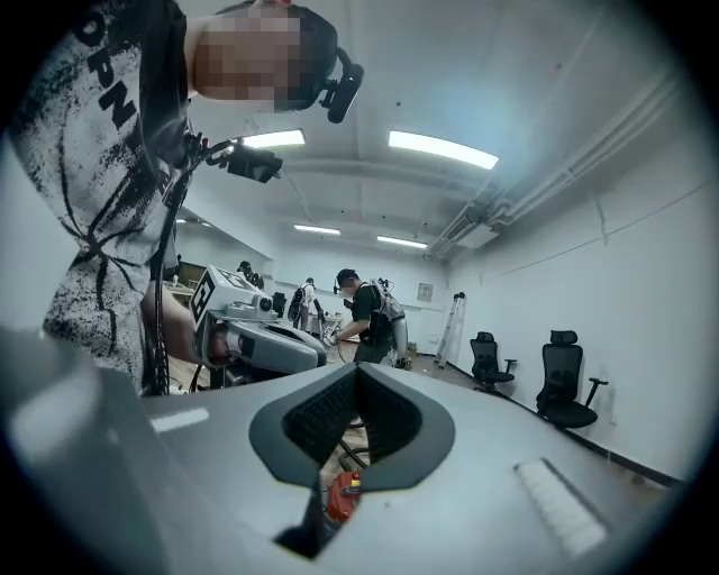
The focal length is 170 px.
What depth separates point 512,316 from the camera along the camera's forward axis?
2297 mm

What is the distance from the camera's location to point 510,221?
7.124 ft

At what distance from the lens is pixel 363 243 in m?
5.509

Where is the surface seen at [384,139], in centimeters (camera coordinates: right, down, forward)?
(39.4, -229.9, 225.2)

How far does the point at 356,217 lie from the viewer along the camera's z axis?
4.611 metres

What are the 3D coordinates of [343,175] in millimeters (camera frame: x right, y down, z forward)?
(-320, -1968, 2834)

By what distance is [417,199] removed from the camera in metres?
3.355

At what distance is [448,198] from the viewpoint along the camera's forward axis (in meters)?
3.063

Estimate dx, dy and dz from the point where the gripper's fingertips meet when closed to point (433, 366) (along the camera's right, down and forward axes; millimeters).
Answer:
(1886, 2151, 3807)

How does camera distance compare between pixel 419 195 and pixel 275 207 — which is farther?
pixel 275 207

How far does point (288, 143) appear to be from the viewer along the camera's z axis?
1666mm

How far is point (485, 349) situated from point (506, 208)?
8.088 ft

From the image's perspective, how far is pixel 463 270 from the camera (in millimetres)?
4412

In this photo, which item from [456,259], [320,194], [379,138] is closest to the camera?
[379,138]

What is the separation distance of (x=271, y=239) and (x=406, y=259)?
15.439 feet

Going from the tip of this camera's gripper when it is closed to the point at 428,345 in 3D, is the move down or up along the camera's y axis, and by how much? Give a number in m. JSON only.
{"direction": "down", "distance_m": 2.050}

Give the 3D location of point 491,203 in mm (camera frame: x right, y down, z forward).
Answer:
(2374, -1412, 2454)

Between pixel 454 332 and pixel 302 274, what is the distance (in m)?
5.059

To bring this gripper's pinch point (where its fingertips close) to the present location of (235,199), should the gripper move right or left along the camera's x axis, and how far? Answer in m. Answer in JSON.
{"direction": "left", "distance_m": 3.156}

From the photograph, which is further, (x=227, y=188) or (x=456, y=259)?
(x=456, y=259)

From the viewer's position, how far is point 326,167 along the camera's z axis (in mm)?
2848

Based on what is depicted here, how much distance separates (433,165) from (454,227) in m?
1.401

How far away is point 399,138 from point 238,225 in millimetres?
4345

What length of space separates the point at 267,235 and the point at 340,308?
3486 mm

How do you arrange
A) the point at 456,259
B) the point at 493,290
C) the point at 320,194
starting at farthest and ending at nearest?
the point at 456,259
the point at 320,194
the point at 493,290

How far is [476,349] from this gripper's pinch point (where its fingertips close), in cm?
344.1

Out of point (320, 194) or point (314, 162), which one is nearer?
point (314, 162)
